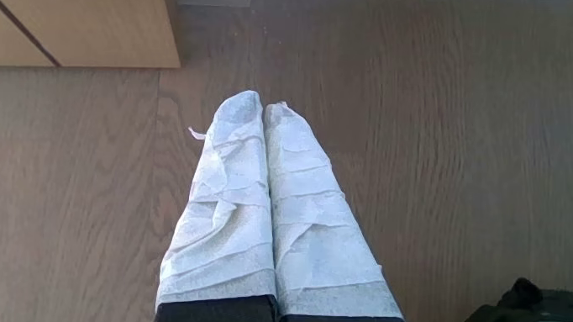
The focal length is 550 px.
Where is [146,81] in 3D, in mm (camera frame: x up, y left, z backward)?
(109, 193, -728)

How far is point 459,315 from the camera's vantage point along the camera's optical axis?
29.14 inches

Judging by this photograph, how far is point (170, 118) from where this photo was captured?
2.381 ft

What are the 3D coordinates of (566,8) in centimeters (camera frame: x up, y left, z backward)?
(21.4, -38.5, -82.2)

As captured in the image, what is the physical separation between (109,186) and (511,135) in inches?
21.26

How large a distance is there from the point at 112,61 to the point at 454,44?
468mm

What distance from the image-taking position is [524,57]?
804 millimetres

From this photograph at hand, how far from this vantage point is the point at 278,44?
76.2cm

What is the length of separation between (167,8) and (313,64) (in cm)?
27.7

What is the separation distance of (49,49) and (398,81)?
1.515ft

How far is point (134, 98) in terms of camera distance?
0.722 m

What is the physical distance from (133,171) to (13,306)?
0.227 metres

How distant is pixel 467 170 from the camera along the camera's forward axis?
771 millimetres

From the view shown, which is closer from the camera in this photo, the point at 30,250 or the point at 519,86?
the point at 30,250

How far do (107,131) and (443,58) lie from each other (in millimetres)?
471

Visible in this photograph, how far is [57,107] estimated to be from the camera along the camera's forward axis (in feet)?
2.305

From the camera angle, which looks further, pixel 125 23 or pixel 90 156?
pixel 90 156

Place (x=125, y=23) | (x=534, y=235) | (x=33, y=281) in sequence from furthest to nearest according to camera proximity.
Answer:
(x=534, y=235), (x=33, y=281), (x=125, y=23)

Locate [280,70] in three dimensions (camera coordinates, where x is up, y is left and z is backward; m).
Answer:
(0.126, 0.012, -0.757)

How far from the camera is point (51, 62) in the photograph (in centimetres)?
66.3

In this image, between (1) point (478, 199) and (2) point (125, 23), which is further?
(1) point (478, 199)

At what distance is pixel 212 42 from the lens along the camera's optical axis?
0.750 metres

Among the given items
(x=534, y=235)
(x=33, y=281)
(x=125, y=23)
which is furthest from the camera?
(x=534, y=235)
